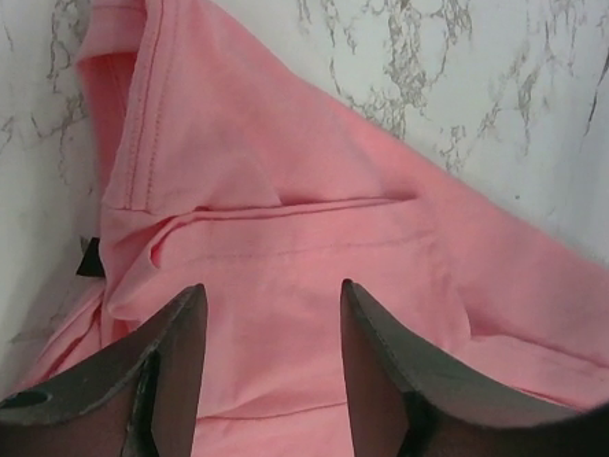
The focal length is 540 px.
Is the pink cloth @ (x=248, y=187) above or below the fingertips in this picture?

above

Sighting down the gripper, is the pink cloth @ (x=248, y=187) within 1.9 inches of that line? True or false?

true

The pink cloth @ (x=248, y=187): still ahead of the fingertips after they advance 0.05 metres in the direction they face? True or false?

true

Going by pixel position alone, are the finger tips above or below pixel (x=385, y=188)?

below

